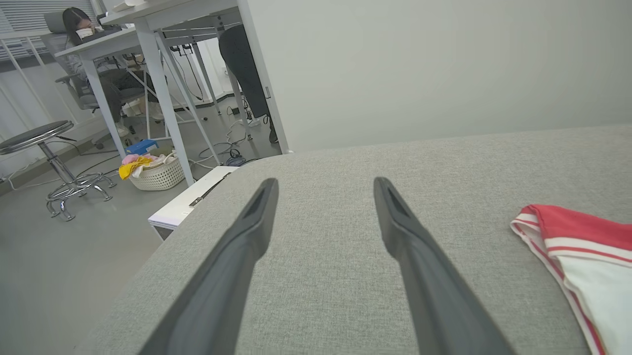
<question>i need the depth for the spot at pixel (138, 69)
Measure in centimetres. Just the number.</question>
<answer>212.8</answer>
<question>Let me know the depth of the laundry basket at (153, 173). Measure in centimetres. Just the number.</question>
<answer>125.5</answer>
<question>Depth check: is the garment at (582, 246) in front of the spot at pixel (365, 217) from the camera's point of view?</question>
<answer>Yes.</answer>
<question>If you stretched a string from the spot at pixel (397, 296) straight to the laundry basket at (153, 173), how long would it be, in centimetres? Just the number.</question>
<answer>140.5</answer>
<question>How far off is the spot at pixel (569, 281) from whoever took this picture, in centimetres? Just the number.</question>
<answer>17.4</answer>
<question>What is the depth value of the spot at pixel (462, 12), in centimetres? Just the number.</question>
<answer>51.1</answer>
